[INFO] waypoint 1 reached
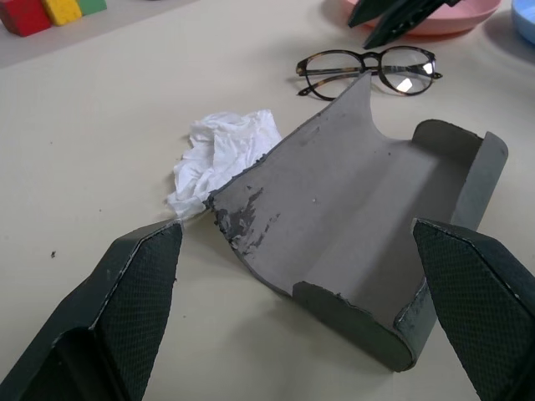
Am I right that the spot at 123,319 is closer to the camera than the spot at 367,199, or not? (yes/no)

Yes.

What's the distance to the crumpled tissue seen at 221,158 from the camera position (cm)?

22.4

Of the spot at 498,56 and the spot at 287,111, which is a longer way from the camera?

spot at 498,56

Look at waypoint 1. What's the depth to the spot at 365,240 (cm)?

18.7

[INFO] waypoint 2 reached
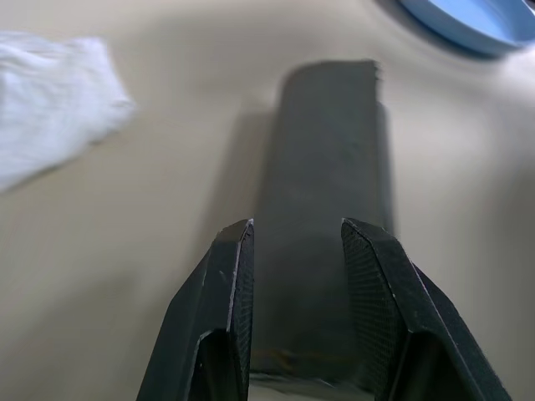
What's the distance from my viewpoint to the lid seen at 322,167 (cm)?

12.4

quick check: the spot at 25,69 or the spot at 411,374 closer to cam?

spot at 411,374

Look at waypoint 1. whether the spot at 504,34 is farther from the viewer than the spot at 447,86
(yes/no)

Yes.

